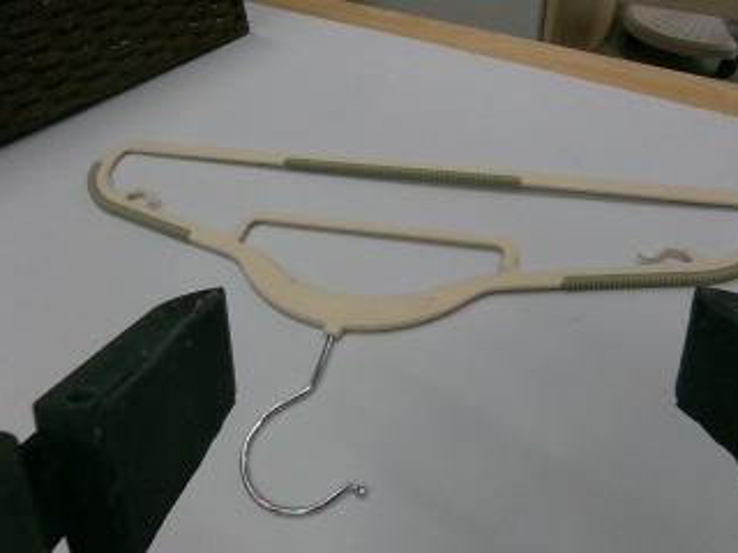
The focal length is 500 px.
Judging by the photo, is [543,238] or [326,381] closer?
[326,381]

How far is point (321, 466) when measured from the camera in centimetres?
19.0

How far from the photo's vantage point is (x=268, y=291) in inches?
9.96

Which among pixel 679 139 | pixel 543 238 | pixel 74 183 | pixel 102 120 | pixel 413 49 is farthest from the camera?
pixel 413 49

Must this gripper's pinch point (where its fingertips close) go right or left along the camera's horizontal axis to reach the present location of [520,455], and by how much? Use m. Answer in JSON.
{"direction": "right", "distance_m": 0.038}

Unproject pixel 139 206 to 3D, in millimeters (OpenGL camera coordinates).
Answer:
(-136, 42, -311)

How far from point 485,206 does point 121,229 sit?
21.2 cm

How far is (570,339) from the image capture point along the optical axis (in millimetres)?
215

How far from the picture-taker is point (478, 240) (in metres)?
0.260

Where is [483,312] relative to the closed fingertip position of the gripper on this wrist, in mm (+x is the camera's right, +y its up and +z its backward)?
(36, -10, -120)

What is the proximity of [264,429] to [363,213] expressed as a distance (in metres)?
0.136

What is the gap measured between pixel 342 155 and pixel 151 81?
218 millimetres

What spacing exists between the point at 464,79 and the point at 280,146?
0.514ft

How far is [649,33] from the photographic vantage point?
1554mm

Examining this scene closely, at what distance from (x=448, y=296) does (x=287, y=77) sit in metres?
0.277

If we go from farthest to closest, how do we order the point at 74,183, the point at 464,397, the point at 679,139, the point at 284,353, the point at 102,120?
the point at 102,120
the point at 74,183
the point at 679,139
the point at 284,353
the point at 464,397

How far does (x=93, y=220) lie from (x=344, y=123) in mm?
174

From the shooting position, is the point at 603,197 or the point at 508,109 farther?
the point at 508,109

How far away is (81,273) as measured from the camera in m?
0.282

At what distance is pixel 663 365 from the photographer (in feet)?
0.656

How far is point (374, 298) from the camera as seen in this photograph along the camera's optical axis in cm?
24.1

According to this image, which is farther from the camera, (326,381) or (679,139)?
(679,139)

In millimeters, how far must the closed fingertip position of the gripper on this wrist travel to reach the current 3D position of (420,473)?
98

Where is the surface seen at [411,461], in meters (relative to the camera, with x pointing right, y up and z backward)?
(0.016, -0.069, -0.187)

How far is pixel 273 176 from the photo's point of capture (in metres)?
0.325

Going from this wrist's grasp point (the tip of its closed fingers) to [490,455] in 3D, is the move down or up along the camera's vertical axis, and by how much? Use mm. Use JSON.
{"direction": "down", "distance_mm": 61}

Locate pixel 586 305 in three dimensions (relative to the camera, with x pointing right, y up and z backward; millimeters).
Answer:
(102, -13, -227)
